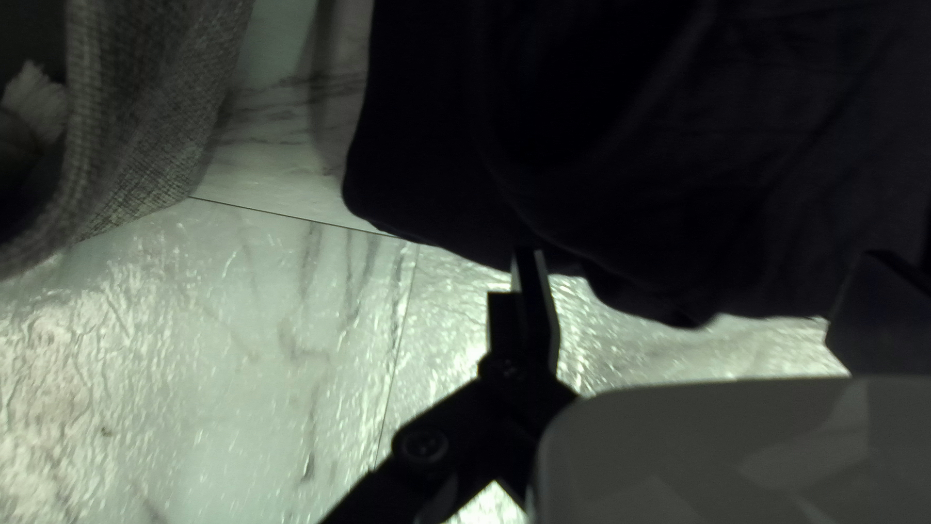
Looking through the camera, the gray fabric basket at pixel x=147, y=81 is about 11.9cm away.
